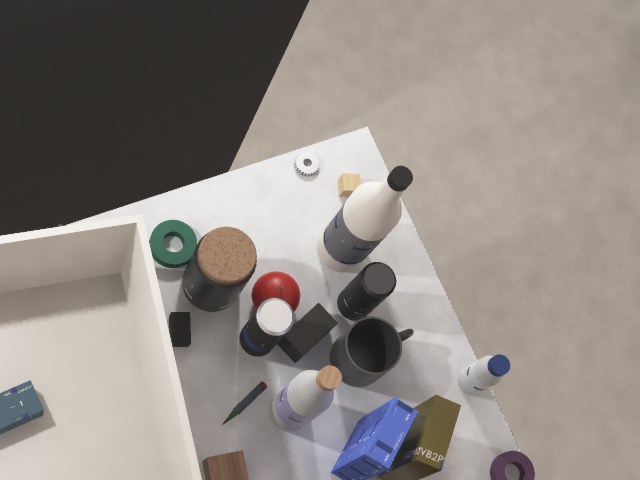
Checking: how far is the bottle at pixel (304, 398) from the box at pixel (425, 441) (m)?
Answer:
0.17
What depth does the camera see the box at pixel (425, 441) at (m)?
Answer:
1.54
Judging from the image, how far is the marker at pixel (247, 401) from the point at (327, 430) (m)?
Answer:
0.13
Is the jar at pixel (219, 269) more than 3m from where the picture was taken? Reply YES or NO.
Answer:
NO
So how far away from us is the bottle at pixel (304, 398) in this picture (m)?
Answer:
1.53
Find the distance between the marker at pixel (247, 401) and the camera. Measure in m.
Answer:
1.66
Estimate the extra distance from the camera to the point at (148, 173) compared with the point at (56, 478). Measure in m.
Answer:
0.85
What is the direct line distance between the jar at pixel (219, 269) and the point at (148, 173) (m)?
Answer:
0.89
